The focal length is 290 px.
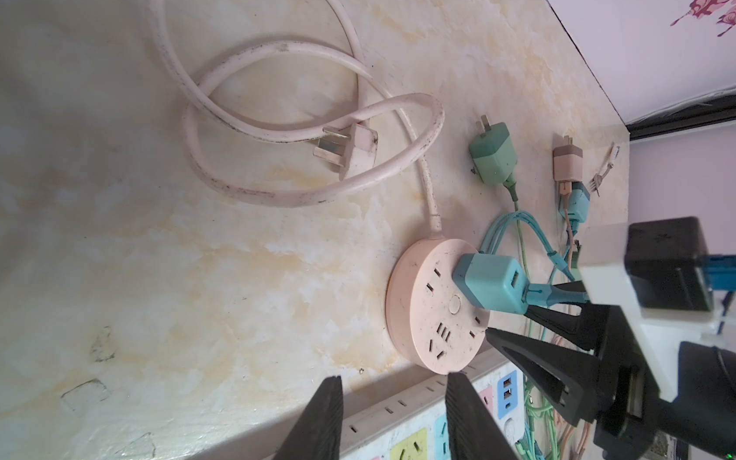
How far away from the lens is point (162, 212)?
0.154 meters

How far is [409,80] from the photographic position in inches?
9.76

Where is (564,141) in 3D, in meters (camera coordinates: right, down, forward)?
(0.291, -0.123, 0.408)

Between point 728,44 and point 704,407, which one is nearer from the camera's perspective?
point 704,407

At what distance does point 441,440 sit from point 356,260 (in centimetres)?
14.4

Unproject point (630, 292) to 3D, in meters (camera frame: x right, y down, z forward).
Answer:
(0.124, 0.028, 0.129)

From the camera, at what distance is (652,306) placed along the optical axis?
0.417ft

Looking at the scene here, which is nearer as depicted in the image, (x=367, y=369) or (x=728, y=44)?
(x=367, y=369)

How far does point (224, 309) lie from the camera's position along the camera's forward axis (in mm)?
169

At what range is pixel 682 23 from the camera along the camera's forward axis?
1.454 feet

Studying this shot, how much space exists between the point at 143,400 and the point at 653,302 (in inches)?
9.57

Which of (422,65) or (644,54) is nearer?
(422,65)

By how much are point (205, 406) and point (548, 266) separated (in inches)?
15.94

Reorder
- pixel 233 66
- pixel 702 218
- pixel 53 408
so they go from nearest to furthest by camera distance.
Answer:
pixel 53 408 → pixel 233 66 → pixel 702 218

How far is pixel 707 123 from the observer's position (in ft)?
1.880

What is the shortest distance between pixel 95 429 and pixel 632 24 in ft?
2.546

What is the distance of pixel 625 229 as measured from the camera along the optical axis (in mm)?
134

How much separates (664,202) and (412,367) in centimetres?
76.5

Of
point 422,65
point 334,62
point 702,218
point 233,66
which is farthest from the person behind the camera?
point 702,218

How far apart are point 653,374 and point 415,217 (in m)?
0.176

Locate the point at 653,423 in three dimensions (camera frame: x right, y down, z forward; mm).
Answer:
(156, 99, 148)

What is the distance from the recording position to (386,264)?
0.758 feet

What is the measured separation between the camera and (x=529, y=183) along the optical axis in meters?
0.362
